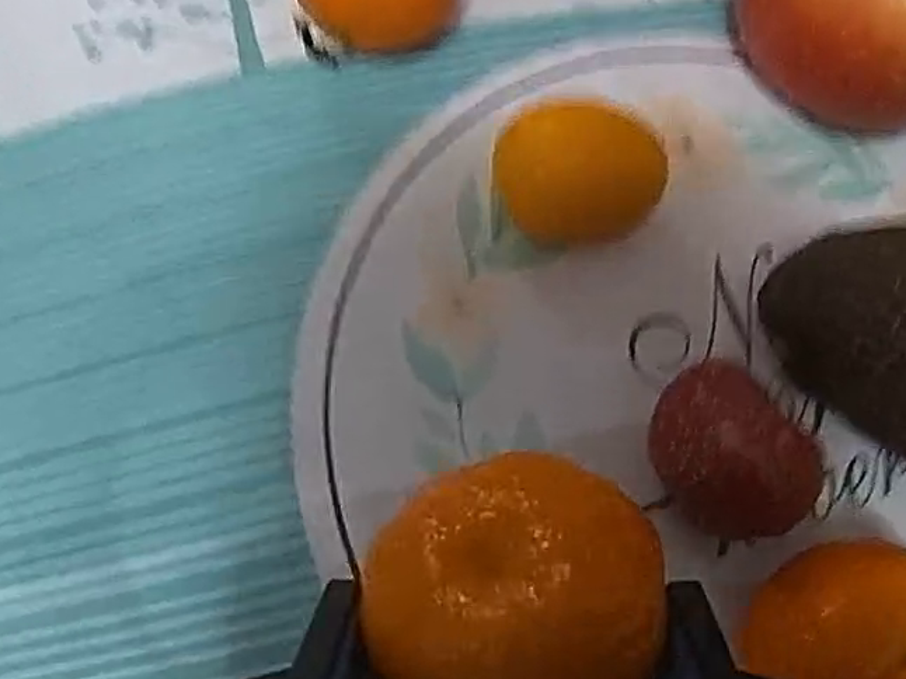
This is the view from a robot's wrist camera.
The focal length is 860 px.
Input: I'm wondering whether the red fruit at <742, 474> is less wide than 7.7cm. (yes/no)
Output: Yes.
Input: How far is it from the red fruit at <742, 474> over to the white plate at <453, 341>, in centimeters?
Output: 6.8
